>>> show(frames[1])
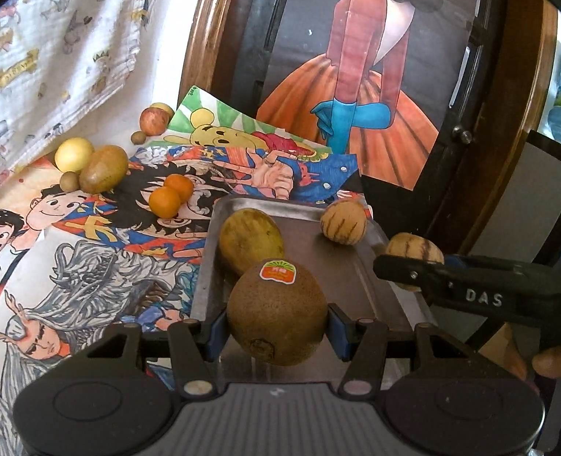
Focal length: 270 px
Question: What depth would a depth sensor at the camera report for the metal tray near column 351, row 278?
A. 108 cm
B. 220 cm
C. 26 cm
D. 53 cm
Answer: C. 26 cm

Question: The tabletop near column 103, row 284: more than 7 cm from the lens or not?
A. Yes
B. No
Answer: A. Yes

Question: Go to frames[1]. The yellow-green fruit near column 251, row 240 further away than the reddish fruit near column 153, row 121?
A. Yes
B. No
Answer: B. No

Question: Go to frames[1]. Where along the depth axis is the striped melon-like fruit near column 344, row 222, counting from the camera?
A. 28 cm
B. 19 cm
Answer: A. 28 cm

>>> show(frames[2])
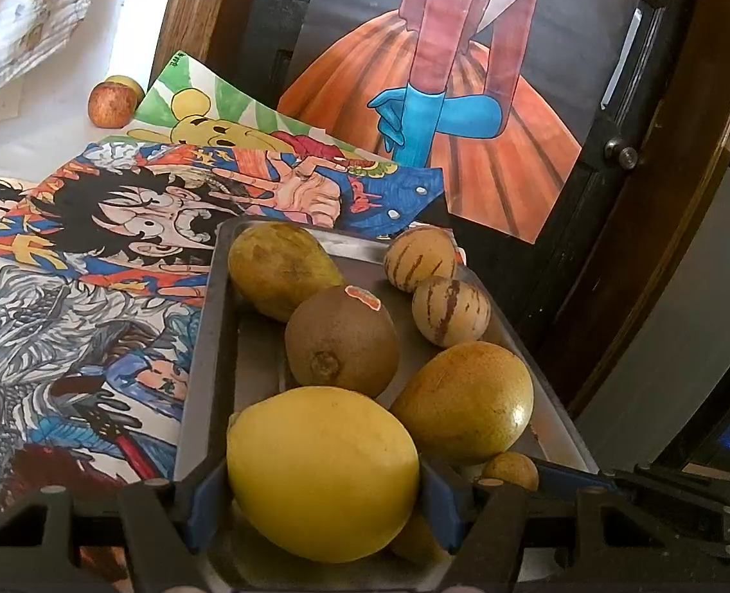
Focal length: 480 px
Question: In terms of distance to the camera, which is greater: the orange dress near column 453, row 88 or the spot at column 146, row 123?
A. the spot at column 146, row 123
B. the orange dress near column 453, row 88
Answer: B. the orange dress near column 453, row 88

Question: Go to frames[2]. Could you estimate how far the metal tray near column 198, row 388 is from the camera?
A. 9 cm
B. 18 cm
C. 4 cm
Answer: B. 18 cm

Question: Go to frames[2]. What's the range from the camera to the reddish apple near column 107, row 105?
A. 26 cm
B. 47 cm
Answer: B. 47 cm

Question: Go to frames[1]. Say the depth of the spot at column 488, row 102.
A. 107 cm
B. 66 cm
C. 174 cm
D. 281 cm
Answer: B. 66 cm

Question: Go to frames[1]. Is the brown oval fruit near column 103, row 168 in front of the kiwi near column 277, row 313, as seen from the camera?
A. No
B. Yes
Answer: A. No

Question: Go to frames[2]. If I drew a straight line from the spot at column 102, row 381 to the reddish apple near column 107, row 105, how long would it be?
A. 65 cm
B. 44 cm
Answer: B. 44 cm

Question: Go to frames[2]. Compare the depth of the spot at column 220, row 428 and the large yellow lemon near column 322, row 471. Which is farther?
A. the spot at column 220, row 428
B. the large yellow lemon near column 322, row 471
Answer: A. the spot at column 220, row 428

